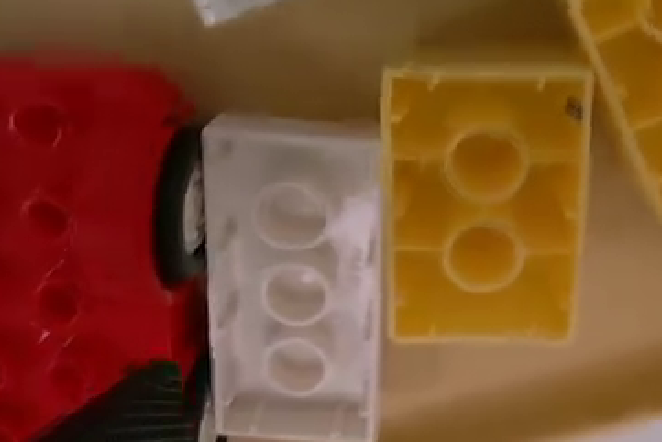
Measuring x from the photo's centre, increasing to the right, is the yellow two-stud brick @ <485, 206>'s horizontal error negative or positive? positive
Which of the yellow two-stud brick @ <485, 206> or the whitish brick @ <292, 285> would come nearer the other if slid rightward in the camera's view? the whitish brick
